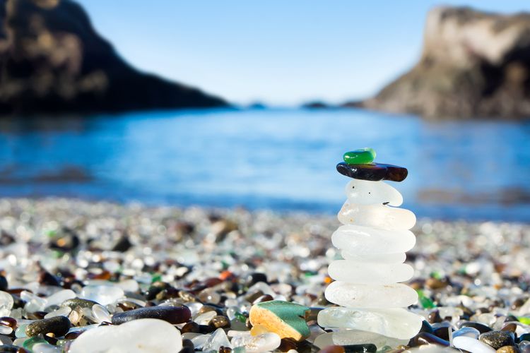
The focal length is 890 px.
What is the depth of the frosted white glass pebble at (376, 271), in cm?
22.8
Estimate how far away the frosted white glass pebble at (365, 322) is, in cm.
22.9
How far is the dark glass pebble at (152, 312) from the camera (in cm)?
23.0
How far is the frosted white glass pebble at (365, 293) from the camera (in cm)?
22.9
